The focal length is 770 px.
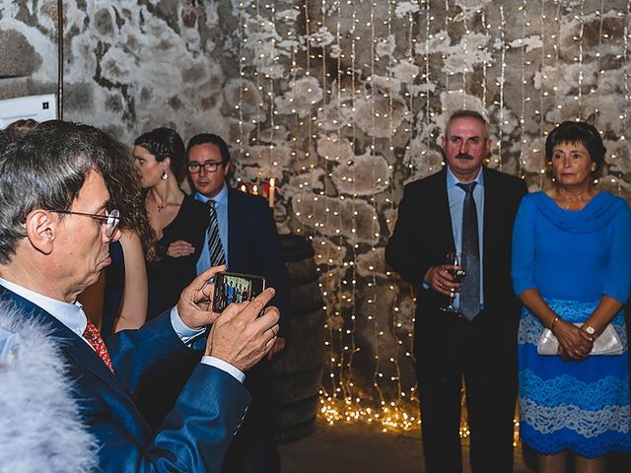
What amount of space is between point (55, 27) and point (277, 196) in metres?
1.71

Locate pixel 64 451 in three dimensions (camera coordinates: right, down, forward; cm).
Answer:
(-40, 34, 122)

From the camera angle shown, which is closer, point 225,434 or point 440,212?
point 225,434

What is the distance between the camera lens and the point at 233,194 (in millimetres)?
3518

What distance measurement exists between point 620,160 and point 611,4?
81 centimetres

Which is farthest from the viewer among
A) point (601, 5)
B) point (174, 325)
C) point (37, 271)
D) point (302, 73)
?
point (302, 73)

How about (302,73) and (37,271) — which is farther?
(302,73)

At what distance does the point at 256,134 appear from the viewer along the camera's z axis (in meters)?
4.90

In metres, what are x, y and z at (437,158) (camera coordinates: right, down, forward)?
(0.70, -0.45, 4.42)

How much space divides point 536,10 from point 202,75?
2.01m

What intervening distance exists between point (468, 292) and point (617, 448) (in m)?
0.90

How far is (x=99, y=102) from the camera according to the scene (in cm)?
398

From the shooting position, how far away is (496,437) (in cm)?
341

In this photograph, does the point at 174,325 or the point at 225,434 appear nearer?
the point at 225,434

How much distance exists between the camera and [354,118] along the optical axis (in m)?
4.62

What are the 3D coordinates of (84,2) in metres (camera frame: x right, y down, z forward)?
(-1.16, -1.17, 3.84)

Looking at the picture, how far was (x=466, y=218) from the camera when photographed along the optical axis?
136 inches

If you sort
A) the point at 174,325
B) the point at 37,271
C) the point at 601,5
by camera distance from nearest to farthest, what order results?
the point at 37,271 < the point at 174,325 < the point at 601,5

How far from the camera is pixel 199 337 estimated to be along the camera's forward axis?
1.95 metres

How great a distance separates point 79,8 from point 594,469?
3.22 m

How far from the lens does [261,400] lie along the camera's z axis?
11.2 feet

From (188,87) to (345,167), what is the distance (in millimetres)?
1073

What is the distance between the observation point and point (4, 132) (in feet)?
4.91
